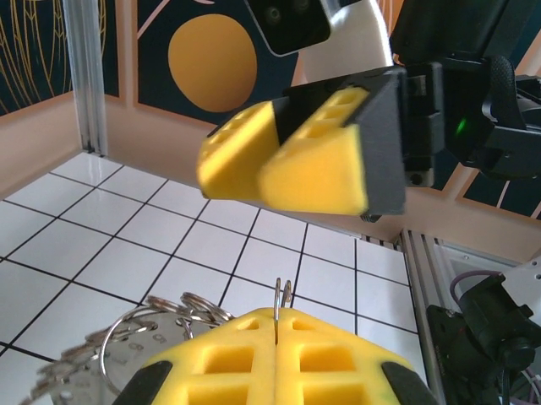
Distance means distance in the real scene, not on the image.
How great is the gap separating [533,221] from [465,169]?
18.8 cm

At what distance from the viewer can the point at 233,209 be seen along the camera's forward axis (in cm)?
65.9

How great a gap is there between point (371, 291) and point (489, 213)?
1.081ft

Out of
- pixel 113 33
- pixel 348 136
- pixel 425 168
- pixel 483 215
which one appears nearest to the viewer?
pixel 348 136

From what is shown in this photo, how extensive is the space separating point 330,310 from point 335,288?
0.05m

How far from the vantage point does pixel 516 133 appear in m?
0.20

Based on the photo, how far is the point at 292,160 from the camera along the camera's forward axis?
0.387 ft

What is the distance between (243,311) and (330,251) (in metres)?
0.22

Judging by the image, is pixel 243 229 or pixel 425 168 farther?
pixel 243 229

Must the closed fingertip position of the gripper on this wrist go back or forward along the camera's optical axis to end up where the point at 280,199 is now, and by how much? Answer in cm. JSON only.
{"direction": "forward", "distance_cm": 2.8}

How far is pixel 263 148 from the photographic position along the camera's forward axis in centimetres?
17.4

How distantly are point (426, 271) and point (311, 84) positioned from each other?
561mm

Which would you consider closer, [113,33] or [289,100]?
[289,100]

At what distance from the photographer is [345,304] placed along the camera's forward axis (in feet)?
1.72

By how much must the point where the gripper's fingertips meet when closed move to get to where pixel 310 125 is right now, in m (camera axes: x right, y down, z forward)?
(0.015, -0.065, 0.038)

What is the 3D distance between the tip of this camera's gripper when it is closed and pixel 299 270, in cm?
47.9

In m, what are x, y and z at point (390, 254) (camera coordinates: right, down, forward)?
(0.239, 0.098, 0.653)

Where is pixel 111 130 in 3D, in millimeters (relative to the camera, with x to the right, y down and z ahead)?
(-358, -169, 755)

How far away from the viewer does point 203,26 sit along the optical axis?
1.980 feet

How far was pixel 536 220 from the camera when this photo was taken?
666 mm

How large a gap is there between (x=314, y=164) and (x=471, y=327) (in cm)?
41.6

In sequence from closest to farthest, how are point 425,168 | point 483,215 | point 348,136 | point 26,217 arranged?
point 348,136, point 425,168, point 26,217, point 483,215

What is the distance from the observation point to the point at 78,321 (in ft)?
1.34

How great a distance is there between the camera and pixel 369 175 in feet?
0.41

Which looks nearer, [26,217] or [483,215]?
[26,217]

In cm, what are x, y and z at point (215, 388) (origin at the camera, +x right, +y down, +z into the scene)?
(-0.9, 3.3, 5.9)

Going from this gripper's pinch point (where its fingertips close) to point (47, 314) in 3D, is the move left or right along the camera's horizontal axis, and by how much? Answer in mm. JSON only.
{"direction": "left", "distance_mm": 273}
